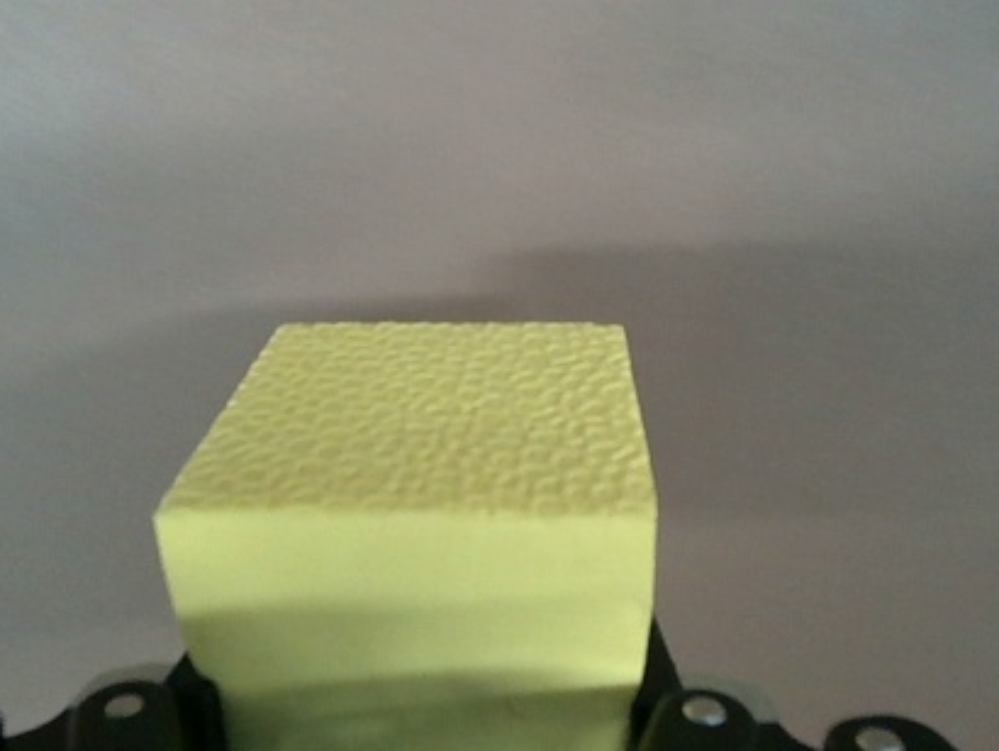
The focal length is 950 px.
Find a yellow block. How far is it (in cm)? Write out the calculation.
Position in the image: (410, 520)
Opposite edges: (171, 596), (651, 596)
Size in pixels = 651 - 171 = 480 px
True size: about 6.1 cm
Distance = focal length * true size / size in pixels = 950 * 6.1 / 480 = 12.1 cm
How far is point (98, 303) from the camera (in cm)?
22.2
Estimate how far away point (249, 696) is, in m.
0.123
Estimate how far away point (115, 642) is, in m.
0.246
